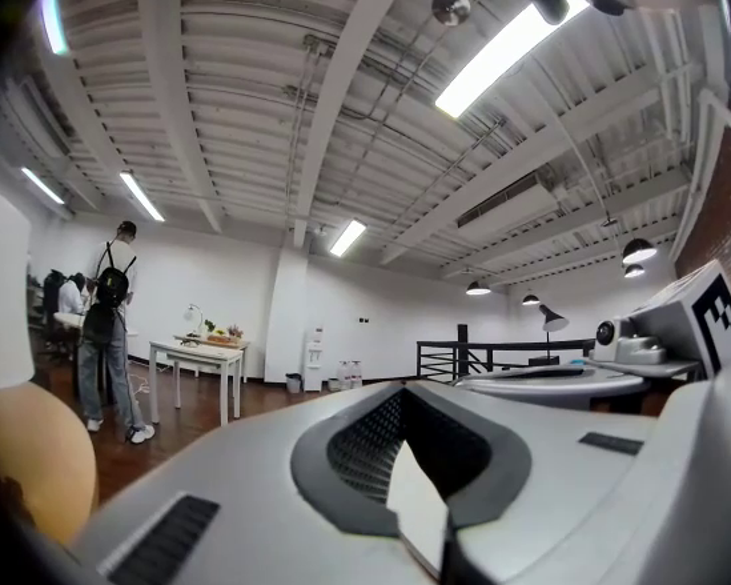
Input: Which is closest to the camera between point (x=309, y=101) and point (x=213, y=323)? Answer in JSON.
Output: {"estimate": "point (x=309, y=101)"}
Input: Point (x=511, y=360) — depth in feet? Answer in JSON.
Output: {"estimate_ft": 13.9}
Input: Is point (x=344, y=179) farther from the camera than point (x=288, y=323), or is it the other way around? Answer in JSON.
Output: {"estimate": "point (x=288, y=323)"}
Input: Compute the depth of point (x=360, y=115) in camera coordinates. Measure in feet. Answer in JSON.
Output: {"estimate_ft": 4.7}
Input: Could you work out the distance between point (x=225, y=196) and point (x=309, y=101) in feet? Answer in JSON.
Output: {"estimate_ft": 7.0}
